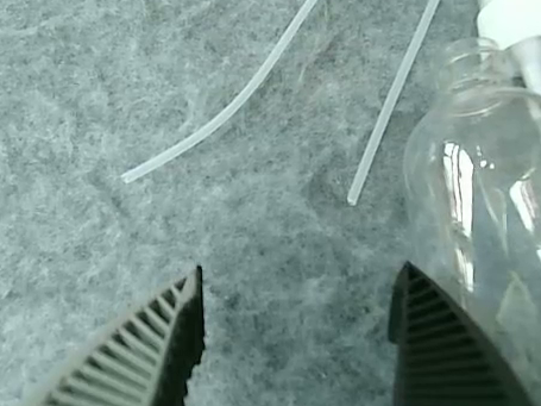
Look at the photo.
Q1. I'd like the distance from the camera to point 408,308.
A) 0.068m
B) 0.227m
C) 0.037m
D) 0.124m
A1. D

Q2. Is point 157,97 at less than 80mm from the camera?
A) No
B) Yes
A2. A

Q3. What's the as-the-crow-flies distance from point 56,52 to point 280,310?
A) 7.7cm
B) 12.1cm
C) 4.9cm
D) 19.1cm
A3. B

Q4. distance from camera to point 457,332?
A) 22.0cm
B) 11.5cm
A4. B

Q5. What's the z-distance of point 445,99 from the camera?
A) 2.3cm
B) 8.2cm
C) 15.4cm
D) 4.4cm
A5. C

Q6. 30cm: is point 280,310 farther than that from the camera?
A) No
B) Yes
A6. A

